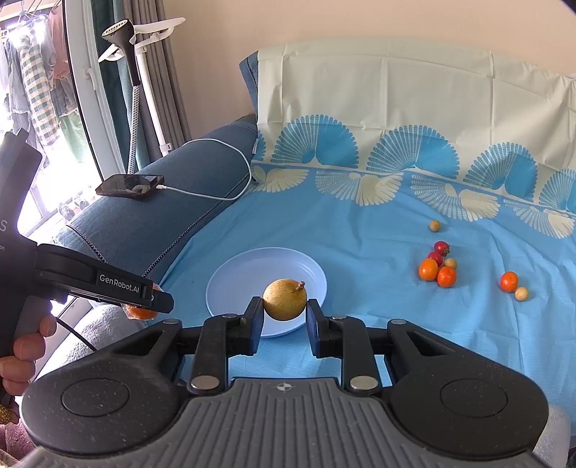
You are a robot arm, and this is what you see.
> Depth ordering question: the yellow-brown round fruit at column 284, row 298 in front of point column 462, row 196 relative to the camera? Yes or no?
yes
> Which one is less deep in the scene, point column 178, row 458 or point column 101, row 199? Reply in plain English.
For point column 178, row 458 versus point column 101, row 199, closer to the camera is point column 178, row 458.
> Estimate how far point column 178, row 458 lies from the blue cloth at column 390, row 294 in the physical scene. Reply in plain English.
The Euclidean distance from the blue cloth at column 390, row 294 to point column 178, row 458 measures 43.1 cm.
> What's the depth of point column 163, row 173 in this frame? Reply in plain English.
The camera is separated from point column 163, row 173 by 54.5 cm.
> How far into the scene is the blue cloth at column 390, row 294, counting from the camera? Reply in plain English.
Measured from the camera, the blue cloth at column 390, row 294 is 41.5 cm away.
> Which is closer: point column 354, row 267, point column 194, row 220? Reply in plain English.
Comparing point column 354, row 267 and point column 194, row 220, the smaller distance from the camera belongs to point column 354, row 267.
